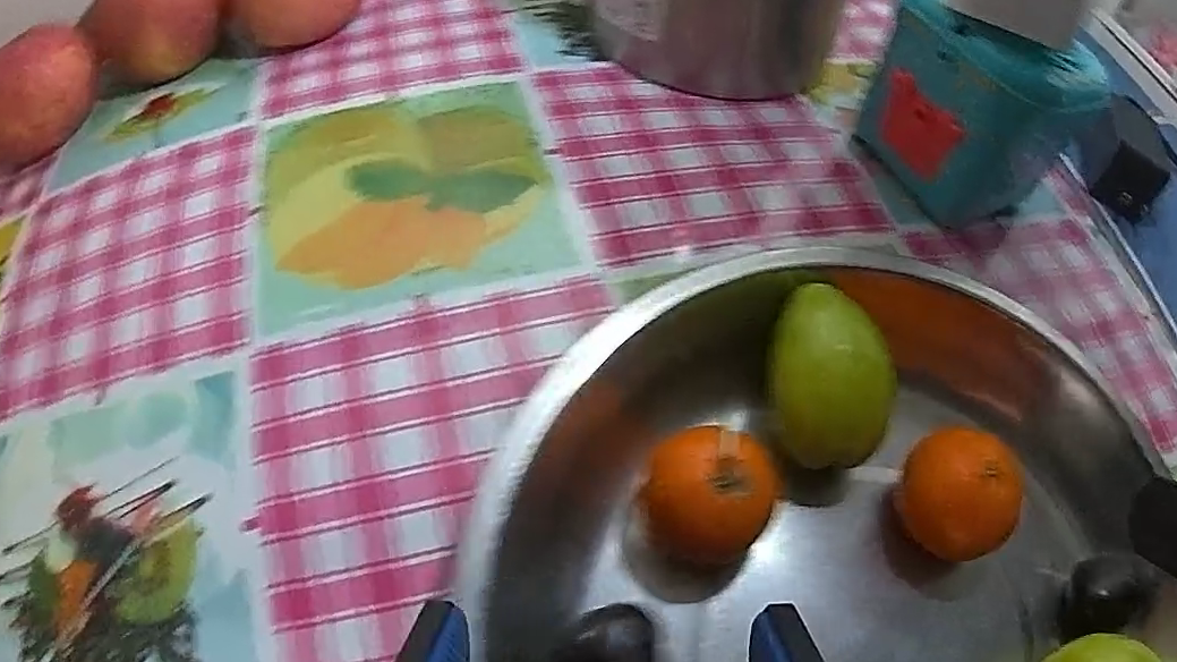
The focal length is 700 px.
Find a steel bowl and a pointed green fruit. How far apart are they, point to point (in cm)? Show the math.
Steel bowl: at (546, 452), depth ≈ 17.4 cm
Pointed green fruit: at (829, 379), depth ≈ 18.3 cm
Gap across the image ≈ 7.8 cm
Depth gap = 18.3 − 17.4 = 0.9 cm
Straight-line distance = √(gap across the image² + depth gap²) = √(7.8² + 0.9²) = 7.9 cm
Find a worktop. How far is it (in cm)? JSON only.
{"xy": [138, 271], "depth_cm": 22.2}
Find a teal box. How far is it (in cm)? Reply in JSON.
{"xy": [977, 112], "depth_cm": 20.9}
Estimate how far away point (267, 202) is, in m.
0.239
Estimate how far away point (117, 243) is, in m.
0.228
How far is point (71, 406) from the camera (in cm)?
19.8
